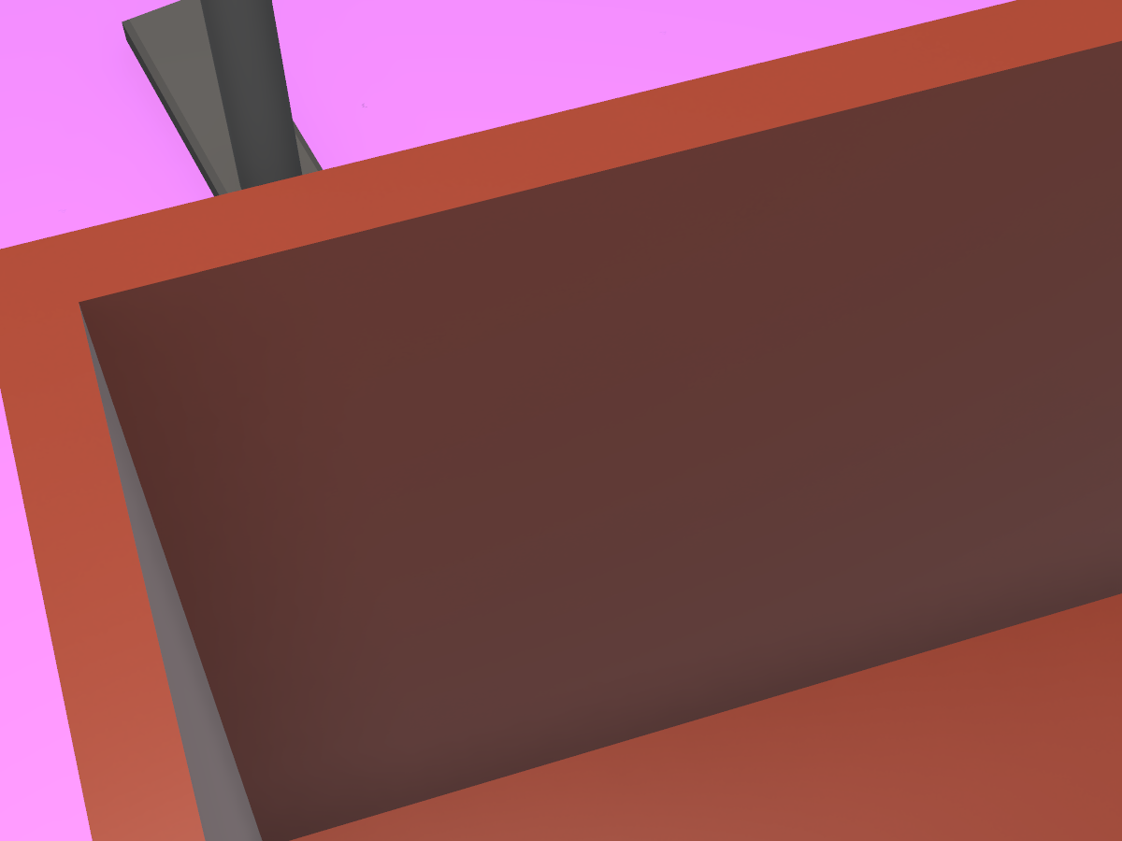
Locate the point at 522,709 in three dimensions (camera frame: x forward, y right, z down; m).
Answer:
(0.473, -0.009, 0.066)

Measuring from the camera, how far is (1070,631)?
0.521m

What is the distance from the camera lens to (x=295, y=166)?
58.3cm

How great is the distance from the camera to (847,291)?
373 millimetres

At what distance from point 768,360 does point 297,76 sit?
28.9 cm

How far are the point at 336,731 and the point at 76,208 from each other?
0.218m

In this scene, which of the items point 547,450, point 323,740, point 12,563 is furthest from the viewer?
point 12,563

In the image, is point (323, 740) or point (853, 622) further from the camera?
point (853, 622)

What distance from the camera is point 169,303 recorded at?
0.317m

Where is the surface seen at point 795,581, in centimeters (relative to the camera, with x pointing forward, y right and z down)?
(46.3, 5.2, 3.6)

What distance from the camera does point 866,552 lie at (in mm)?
462

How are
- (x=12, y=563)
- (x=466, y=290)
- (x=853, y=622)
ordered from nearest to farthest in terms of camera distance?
1. (x=466, y=290)
2. (x=853, y=622)
3. (x=12, y=563)

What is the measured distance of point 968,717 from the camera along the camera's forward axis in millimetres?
508

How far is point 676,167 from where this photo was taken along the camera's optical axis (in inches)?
12.91

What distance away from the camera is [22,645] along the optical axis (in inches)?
20.66

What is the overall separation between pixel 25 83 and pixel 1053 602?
0.340 meters

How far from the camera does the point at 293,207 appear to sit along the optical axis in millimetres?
319

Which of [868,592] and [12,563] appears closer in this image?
[868,592]

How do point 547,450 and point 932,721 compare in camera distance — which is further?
point 932,721

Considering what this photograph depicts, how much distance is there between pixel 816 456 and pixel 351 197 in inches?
5.35

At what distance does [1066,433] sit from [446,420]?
151 mm

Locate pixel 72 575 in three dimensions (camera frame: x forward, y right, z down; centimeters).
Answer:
(28.4, -6.7, 2.1)

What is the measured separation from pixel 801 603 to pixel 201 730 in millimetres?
180
